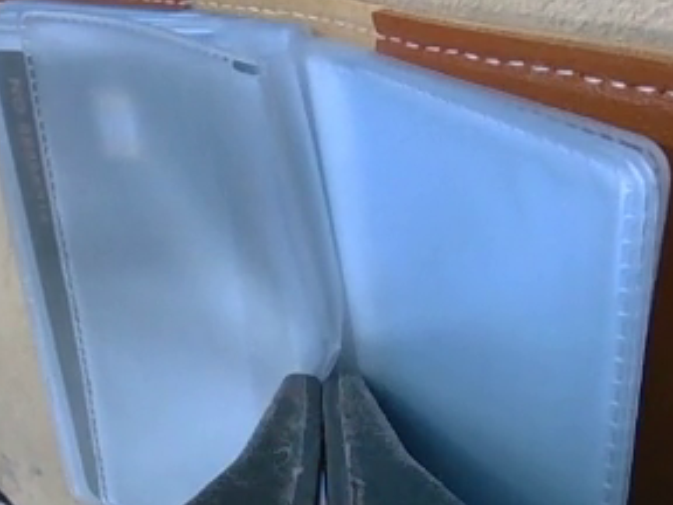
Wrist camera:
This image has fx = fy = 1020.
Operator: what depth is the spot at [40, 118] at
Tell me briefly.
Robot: Approximately 15.6 centimetres.
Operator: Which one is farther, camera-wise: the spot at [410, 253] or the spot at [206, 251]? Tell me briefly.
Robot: The spot at [206, 251], I'd say.
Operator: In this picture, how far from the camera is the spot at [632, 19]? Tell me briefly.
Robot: Roughly 10.2 centimetres from the viewpoint.
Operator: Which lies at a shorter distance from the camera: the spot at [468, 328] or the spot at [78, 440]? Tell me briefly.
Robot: The spot at [468, 328], by the look of it.
